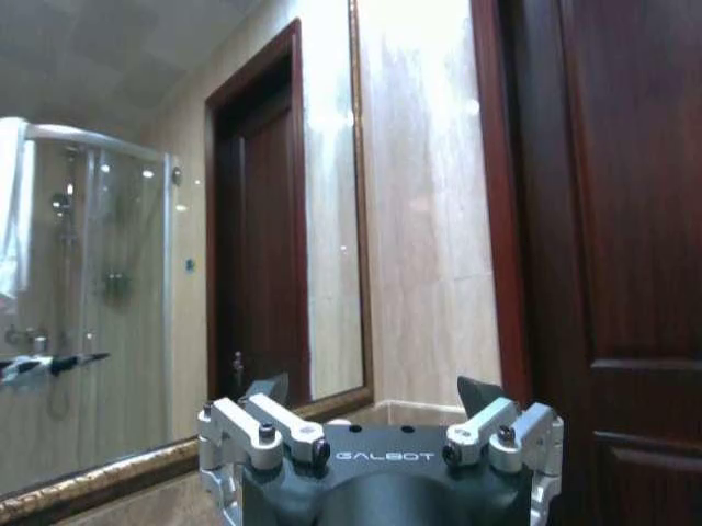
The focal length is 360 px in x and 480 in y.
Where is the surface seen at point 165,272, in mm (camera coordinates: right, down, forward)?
(-1043, 24, 1937)

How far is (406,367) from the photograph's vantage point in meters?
1.11

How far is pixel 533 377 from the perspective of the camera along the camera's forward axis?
0.91 m

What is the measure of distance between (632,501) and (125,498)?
3.492ft

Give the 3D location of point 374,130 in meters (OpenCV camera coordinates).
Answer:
(0.062, -0.352, 1.236)

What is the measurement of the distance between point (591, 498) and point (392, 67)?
109.9 cm

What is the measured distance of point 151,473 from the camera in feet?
1.89

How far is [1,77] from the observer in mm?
1113

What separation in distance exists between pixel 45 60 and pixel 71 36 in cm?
19.1

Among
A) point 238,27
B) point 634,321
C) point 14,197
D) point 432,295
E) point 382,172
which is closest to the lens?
point 634,321

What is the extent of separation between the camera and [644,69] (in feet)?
2.85

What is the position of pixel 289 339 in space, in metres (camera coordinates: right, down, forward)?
(-0.287, 0.231, 1.515)

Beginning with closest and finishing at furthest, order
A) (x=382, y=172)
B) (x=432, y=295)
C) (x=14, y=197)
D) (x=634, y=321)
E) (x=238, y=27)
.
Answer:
(x=634, y=321), (x=432, y=295), (x=382, y=172), (x=14, y=197), (x=238, y=27)

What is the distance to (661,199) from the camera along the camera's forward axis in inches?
32.93

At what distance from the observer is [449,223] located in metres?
1.06

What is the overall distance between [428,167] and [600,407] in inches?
26.20

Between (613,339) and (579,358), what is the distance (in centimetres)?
8.4

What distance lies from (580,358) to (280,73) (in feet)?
4.55

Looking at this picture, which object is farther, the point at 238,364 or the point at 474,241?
the point at 238,364

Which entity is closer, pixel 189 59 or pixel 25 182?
pixel 25 182

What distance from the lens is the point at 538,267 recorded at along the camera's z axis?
0.98 m

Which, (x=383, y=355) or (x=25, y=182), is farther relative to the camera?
(x=25, y=182)

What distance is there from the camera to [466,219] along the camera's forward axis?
102.5cm
